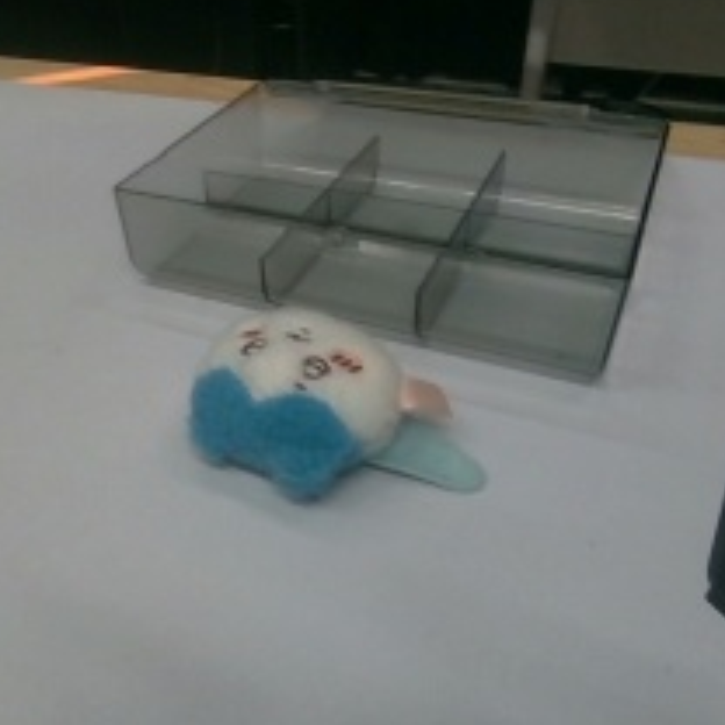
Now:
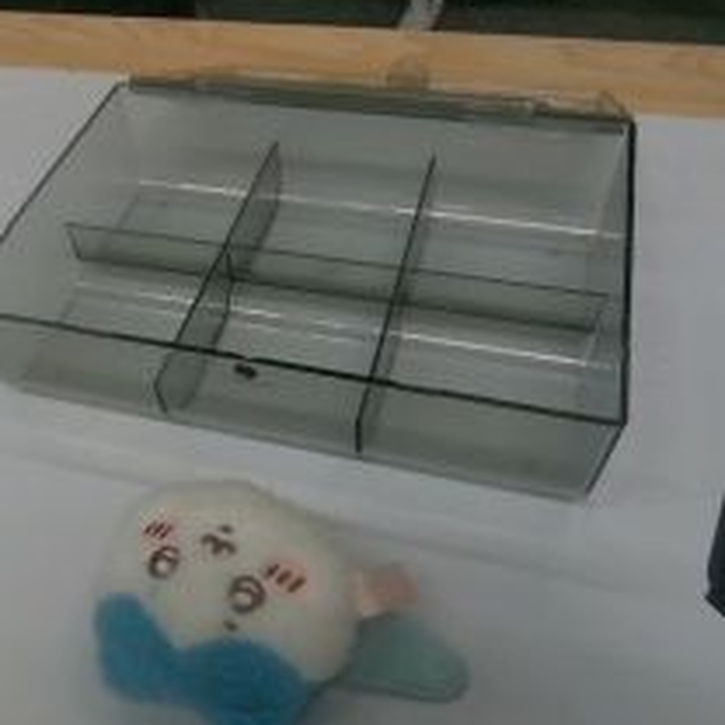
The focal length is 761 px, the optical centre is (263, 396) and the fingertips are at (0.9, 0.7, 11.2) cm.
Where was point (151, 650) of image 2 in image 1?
[235, 401]
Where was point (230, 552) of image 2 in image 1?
[307, 343]
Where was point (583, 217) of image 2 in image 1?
[621, 206]
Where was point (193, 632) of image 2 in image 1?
[270, 388]
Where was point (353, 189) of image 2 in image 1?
[437, 179]
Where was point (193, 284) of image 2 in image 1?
[298, 227]
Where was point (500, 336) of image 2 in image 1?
[545, 273]
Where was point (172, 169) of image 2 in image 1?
[291, 155]
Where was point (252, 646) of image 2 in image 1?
[315, 400]
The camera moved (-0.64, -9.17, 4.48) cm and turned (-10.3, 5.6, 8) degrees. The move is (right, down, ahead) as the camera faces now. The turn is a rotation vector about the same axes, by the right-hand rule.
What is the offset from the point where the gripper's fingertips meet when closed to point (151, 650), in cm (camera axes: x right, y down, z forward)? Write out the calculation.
Match in image 1: (235, 401)
Lens distortion: small
Corrected for the turn = (235, 401) rotated by (10.3, -5.6, -8) degrees = (150, 272)
Disparity in y = 272 − 650 = -378 px
Pixels from centre = 272 − 396 = -124 px
Depth = (focal length × move down − pixels from centre × move ahead) / disparity = (761 × (-9.17) − (-124) × 4.48) / (-378) = (-6978.37 − (-555.52)) / (-378) = -6422.85 / (-378) = 17.0 cm
Right of the camera = (x − centre x) × depth / focal length = (151 − 263) × 17.0 / 761 = -2.5 cm
Down from the camera = (y − centre y) × depth / focal length = (650 − 396) × 17.0 / 761 = 5.7 cm
From the fingertips = (right, down, depth) − fingertips = (-2.5, 5.7, 17.0) − (0.9, 0.7, 11.2) = (-3.4, 5.0, 5.8) cm
Would the fingertips close on that exact spot? no
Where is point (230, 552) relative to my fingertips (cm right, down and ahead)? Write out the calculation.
Match in image 1: (307, 343)
Lens distortion: small
Corrected for the turn = (307, 343) rotated by (10.3, -5.6, -8) degrees = (215, 202)
Disparity in y = 202 − 552 = -350 px
Pixels from centre = 202 − 396 = -194 px
Depth = (focal length × move down − pixels from centre × move ahead) / disparity = (761 × (-9.17) − (-194) × 4.48) / (-350) = (-6978.37 − (-869.12)) / (-350) = -6109.25 / (-350) = 17.5 cm
Right of the camera = (x − centre x) × depth / focal length = (230 − 263) × 17.5 / 761 = -0.8 cm
Down from the camera = (y − centre y) × depth / focal length = (552 − 396) × 17.5 / 761 = 3.6 cm
From the fingertips = (right, down, depth) − fingertips = (-0.8, 3.6, 17.5) − (0.9, 0.7, 11.2) = (-1.7, 2.9, 6.3) cm
Would the fingertips close on that exact spot? no
